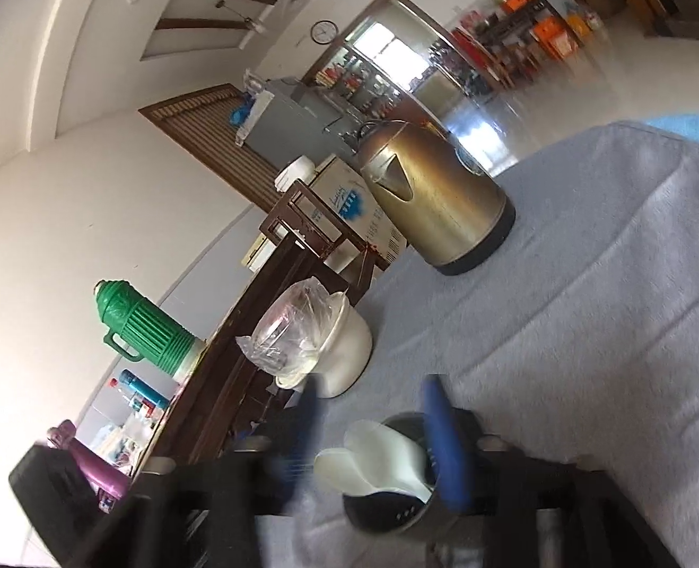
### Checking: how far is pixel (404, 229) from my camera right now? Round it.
I'd say 0.43 meters.

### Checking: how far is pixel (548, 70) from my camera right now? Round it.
I'd say 2.40 meters.

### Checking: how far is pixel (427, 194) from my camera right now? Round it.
I'd say 0.38 meters.

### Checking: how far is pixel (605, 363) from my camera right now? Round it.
I'd say 0.18 meters.

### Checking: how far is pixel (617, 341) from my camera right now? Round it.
I'd say 0.18 meters.

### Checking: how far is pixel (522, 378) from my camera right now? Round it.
I'd say 0.24 meters.

